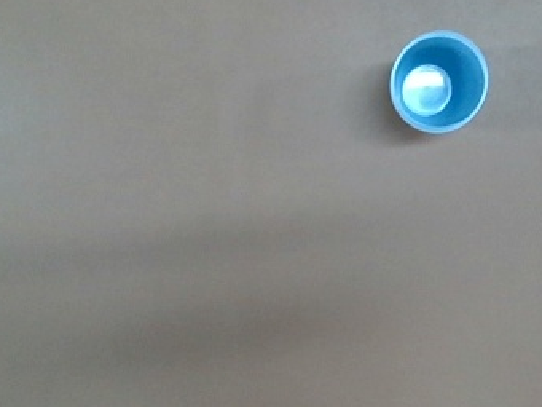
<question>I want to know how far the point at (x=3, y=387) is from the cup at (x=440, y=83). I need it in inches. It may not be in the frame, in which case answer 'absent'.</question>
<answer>22.4 inches</answer>
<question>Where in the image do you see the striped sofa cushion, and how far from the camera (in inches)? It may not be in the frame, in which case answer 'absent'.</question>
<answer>absent</answer>
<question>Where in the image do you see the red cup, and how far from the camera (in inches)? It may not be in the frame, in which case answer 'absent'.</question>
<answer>absent</answer>
